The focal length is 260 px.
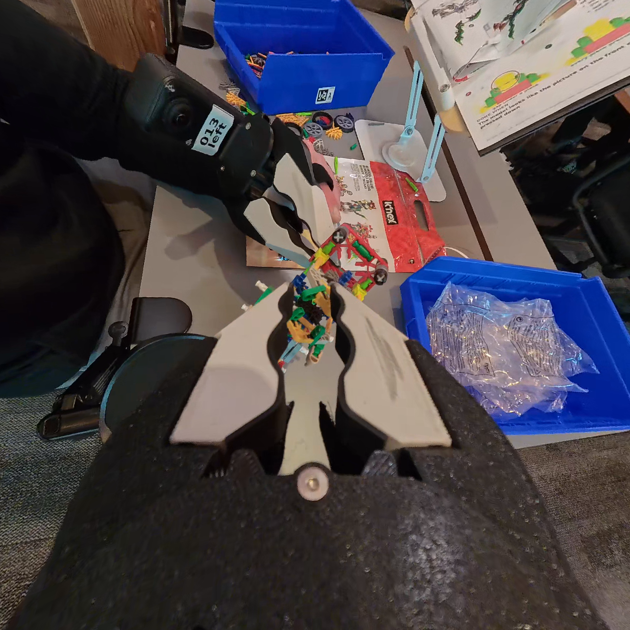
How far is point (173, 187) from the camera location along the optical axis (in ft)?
1.358

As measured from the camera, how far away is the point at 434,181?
56.0 cm

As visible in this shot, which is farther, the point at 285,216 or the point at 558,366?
the point at 558,366

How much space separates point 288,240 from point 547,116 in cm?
33.5

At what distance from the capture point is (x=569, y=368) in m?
0.374

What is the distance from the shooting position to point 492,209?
22.68 inches

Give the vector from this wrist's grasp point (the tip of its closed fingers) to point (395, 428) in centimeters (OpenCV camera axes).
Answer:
(2.0, 4.3, -8.7)

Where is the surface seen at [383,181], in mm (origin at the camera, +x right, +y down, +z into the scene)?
(133, -260, 517)

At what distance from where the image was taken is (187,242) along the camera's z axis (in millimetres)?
382

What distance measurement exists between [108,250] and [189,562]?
1.639 ft

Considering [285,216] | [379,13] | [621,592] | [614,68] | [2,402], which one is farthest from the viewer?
[621,592]

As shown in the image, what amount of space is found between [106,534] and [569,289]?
589mm

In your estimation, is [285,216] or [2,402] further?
[2,402]

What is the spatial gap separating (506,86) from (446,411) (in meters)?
0.460

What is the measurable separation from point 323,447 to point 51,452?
0.983 meters

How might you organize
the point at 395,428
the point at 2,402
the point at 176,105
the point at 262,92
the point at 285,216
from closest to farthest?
the point at 395,428 < the point at 176,105 < the point at 285,216 < the point at 262,92 < the point at 2,402

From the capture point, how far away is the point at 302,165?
20.7 cm

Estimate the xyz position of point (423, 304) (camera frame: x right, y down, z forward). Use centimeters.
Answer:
(17.7, -1.8, 43.1)

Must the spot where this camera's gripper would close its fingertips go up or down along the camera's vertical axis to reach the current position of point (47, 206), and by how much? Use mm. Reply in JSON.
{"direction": "up", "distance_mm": 116}

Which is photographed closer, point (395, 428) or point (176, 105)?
point (395, 428)

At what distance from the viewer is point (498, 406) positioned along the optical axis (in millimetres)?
342

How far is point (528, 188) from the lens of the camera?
1.936 m

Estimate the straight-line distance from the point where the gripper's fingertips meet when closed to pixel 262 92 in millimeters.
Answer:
511

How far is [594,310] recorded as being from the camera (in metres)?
0.399

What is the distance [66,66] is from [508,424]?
663mm

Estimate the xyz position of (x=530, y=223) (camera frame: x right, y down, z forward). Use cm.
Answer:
(48.0, -20.3, 58.9)

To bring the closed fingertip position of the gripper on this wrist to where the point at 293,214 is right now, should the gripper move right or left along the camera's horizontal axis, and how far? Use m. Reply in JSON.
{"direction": "left", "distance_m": 0.021}
